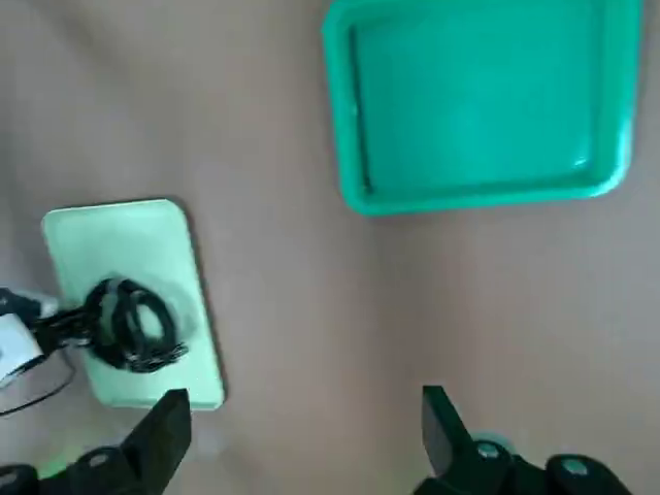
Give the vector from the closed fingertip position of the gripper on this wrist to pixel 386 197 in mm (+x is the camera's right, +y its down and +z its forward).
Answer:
(81, -123, 375)

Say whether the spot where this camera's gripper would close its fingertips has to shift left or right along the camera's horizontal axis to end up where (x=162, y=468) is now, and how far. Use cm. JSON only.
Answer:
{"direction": "left", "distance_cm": 4.1}

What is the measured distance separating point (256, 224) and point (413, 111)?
10.67 inches

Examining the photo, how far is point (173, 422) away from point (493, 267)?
49.5 cm

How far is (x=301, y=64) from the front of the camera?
516 mm

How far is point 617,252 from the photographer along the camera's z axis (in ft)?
1.641

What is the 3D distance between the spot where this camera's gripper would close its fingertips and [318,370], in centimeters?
51.4

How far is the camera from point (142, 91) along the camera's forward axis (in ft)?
1.879

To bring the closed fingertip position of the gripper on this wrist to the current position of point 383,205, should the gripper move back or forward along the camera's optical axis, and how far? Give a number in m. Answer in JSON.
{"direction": "forward", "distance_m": 0.369}

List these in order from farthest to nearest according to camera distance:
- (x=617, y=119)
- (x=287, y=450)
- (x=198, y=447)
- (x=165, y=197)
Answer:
(x=198, y=447) > (x=287, y=450) > (x=165, y=197) > (x=617, y=119)

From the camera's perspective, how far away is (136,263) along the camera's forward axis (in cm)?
66.1

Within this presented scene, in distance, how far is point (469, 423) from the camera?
0.618 metres

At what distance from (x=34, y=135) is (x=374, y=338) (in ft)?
2.061

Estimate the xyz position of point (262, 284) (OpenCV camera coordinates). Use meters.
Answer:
(-0.107, 0.054, 0.624)

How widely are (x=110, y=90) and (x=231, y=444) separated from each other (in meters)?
0.634

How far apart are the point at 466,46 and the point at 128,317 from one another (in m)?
0.649

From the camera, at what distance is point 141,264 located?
2.162 ft

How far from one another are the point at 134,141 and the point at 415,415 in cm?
60.7

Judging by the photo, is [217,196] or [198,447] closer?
[217,196]

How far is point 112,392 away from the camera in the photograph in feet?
2.497

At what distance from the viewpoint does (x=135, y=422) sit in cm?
77.6

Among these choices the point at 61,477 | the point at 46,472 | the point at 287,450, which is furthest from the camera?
the point at 46,472

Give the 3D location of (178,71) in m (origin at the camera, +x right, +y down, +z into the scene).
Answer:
(-0.212, -0.248, 0.553)

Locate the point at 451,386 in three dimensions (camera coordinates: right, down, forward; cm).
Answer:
(18.2, 20.9, 60.6)

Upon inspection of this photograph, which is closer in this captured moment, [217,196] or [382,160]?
[382,160]

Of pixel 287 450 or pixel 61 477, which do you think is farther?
pixel 287 450

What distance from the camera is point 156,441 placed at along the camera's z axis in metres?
0.112
